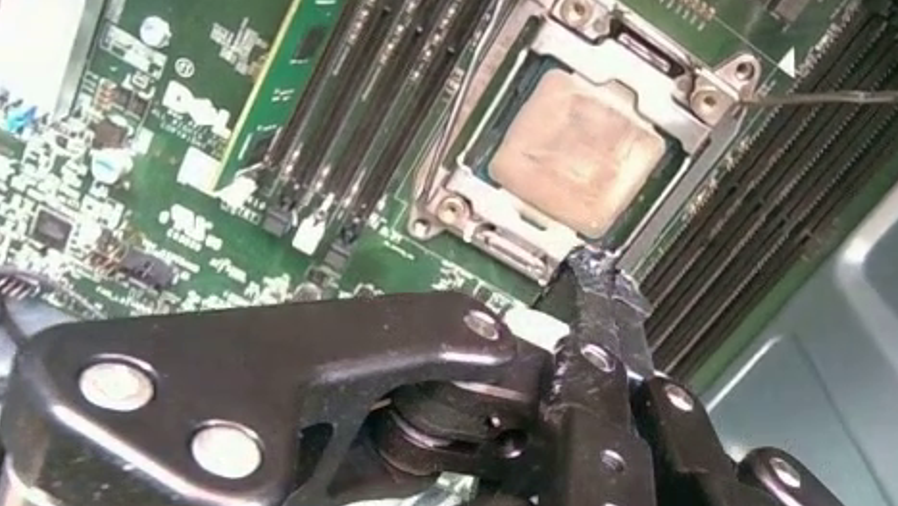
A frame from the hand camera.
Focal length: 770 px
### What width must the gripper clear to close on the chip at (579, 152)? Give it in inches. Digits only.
1.7

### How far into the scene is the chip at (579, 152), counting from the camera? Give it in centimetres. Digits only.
22.7

